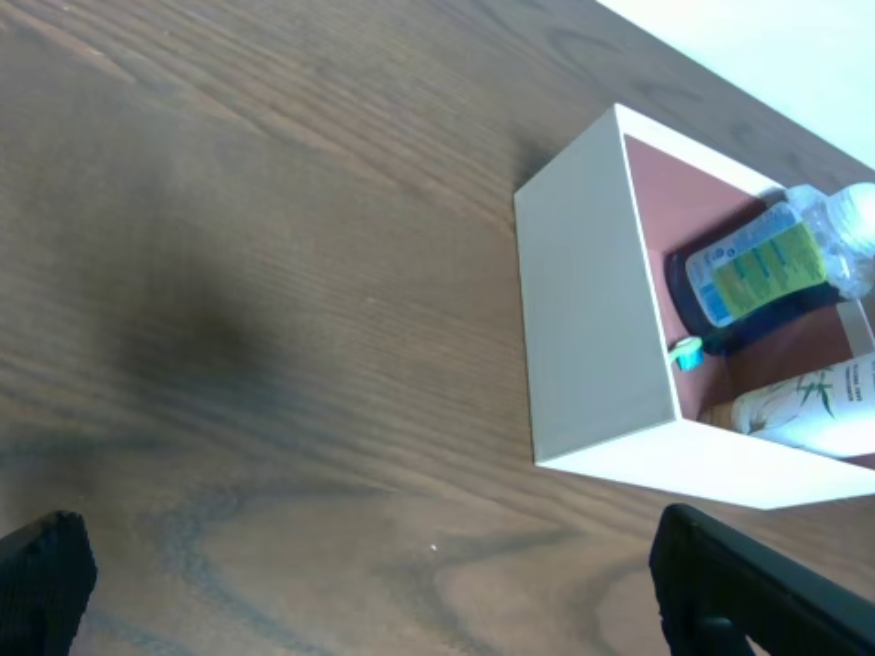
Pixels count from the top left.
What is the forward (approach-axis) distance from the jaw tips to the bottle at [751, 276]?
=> Roughly 11.1 inches.
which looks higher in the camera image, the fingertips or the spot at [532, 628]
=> The fingertips.
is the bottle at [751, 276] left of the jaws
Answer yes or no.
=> No.
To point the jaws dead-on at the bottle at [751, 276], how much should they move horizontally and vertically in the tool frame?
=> Right by 9.9 inches, then down by 2.5 inches.
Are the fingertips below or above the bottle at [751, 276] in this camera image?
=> Below.
